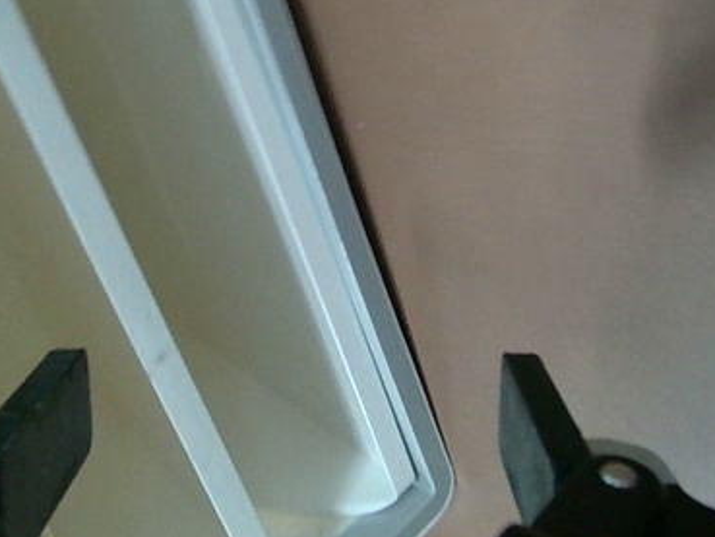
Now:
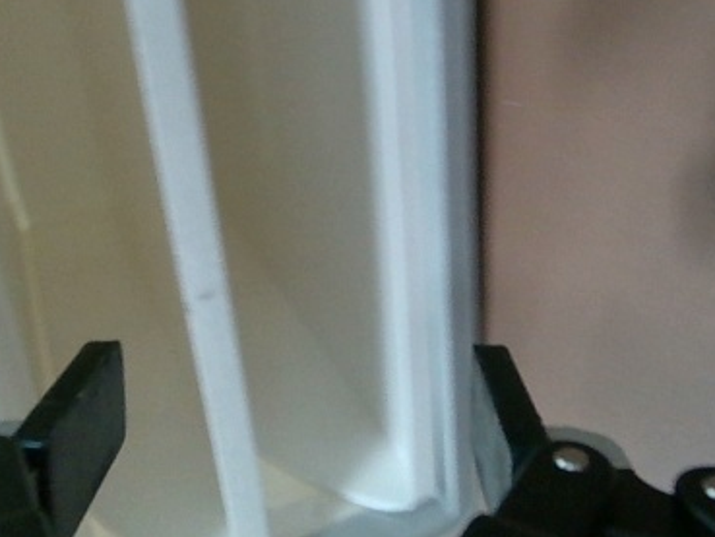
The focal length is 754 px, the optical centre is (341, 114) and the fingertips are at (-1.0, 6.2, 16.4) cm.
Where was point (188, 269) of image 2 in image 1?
[139, 340]
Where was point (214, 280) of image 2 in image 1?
[165, 343]
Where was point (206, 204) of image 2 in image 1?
[140, 280]
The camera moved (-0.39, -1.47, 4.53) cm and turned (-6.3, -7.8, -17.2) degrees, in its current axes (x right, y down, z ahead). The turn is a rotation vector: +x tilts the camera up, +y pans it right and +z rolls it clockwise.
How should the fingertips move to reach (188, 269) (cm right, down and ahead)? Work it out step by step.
Match in image 1: (139, 340)
Lens distortion: small
Without the rotation = (139, 340) rotated by (6.3, 7.8, 17.2) degrees = (205, 197)
Disparity in y = 197 - 269 = -72 px
Pixels from centre = 197 - 114 = 83 px
Depth = (focal length × move down - pixels from centre × move ahead) / disparity = (754 × (-1.47) - 83 × 4.53) / (-72) = (-1108.38 - 375.99) / (-72) = -1484.37 / (-72) = 20.6 cm
Right of the camera = (x - centre x) × depth / focal length = (188 - 341) × 20.6 / 754 = -4.2 cm
Down from the camera = (y - centre y) × depth / focal length = (269 - 114) × 20.6 / 754 = 4.2 cm
From the fingertips = (right, down, depth) - fingertips = (-4.2, 4.2, 20.6) - (-1.0, 6.2, 16.4) = (-3.2, -2.0, 4.2) cm
Between the fingers? no
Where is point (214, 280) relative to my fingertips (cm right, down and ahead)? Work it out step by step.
Match in image 1: (165, 343)
Lens distortion: small
Without the rotation = (165, 343) rotated by (6.3, 7.8, 17.2) degrees = (227, 208)
Disparity in y = 208 - 280 = -72 px
Pixels from centre = 208 - 114 = 94 px
Depth = (focal length × move down - pixels from centre × move ahead) / disparity = (754 × (-1.47) - 94 × 4.53) / (-72) = (-1108.38 - 425.82) / (-72) = -1534.2 / (-72) = 21.3 cm
Right of the camera = (x - centre x) × depth / focal length = (214 - 341) × 21.3 / 754 = -3.6 cm
Down from the camera = (y - centre y) × depth / focal length = (280 - 114) × 21.3 / 754 = 4.7 cm
From the fingertips = (right, down, depth) - fingertips = (-3.6, 4.7, 21.3) - (-1.0, 6.2, 16.4) = (-2.6, -1.5, 4.9) cm
Between the fingers? no
